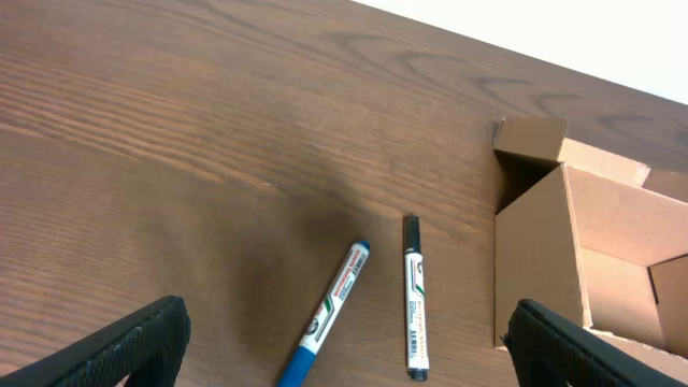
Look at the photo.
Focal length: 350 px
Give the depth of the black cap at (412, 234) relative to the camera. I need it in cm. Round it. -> 32 centimetres
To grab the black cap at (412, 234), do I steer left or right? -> right
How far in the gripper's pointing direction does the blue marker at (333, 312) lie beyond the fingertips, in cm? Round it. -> 13 centimetres
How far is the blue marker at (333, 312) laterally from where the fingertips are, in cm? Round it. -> 1 centimetre to the left
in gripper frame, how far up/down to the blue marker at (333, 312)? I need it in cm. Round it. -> down by 13 centimetres
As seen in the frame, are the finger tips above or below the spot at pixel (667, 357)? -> above
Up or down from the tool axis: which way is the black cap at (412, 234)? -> down
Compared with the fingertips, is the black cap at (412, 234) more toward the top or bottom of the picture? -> top
